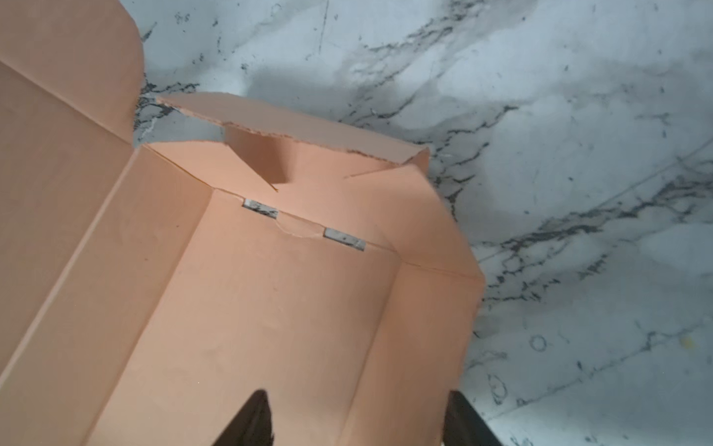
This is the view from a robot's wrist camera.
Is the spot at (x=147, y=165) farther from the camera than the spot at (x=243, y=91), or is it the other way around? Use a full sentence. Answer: Between the spot at (x=147, y=165) and the spot at (x=243, y=91), the more distant from the lens is the spot at (x=243, y=91).
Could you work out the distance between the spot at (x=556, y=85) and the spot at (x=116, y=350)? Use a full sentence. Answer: The distance from the spot at (x=556, y=85) to the spot at (x=116, y=350) is 9 inches.
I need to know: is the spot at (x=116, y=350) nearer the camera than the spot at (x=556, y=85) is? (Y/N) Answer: N
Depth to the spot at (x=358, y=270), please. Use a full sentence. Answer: The spot at (x=358, y=270) has a depth from the camera of 6 inches.
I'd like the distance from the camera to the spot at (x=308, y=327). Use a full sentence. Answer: From the lens, the spot at (x=308, y=327) is about 6 inches away.
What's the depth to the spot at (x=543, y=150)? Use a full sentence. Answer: From the viewpoint of this photo, the spot at (x=543, y=150) is 5 inches away.
